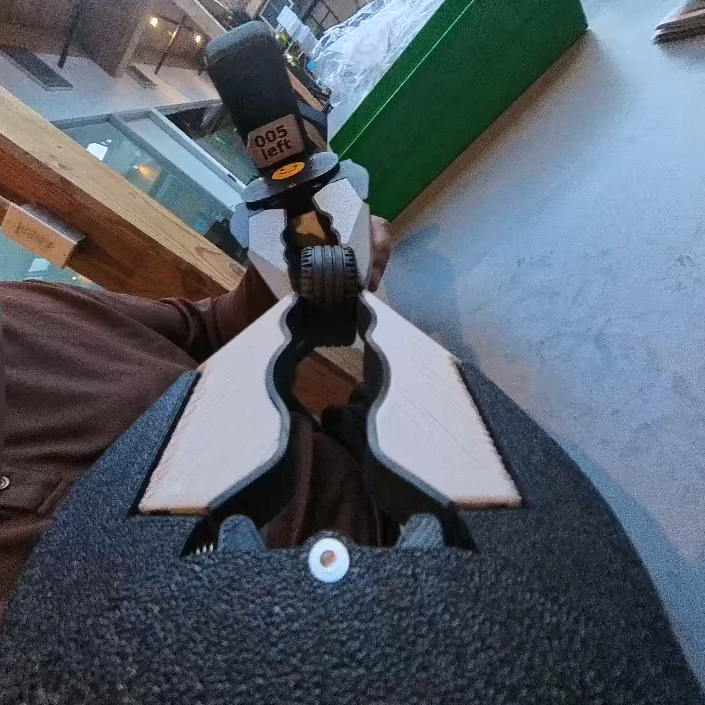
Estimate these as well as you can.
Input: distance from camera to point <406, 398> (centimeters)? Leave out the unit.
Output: 8.7
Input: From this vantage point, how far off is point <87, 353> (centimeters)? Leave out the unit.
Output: 33.3
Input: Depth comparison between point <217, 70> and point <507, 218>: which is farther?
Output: point <507, 218>
